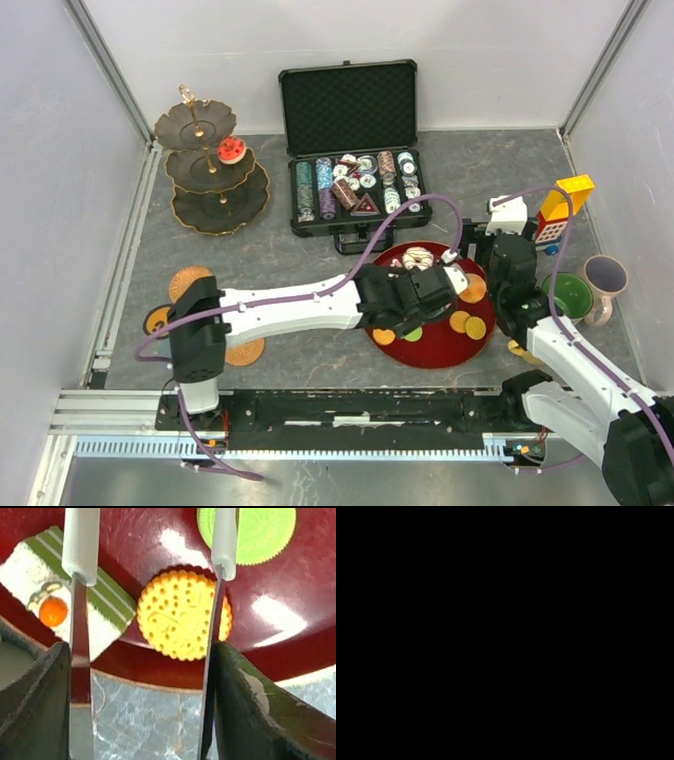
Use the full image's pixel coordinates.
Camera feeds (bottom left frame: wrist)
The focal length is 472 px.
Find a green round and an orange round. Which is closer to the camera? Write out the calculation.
Green round: at (261, 516), depth ≈ 21.5 cm
Orange round: at (184, 613), depth ≈ 23.8 cm
Depths: 21.5 < 23.8
Closer: green round
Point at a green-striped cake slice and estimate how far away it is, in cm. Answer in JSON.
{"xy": [33, 564], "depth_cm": 22.0}
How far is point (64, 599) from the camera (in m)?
0.22
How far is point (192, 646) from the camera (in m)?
0.24
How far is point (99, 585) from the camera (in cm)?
23.7
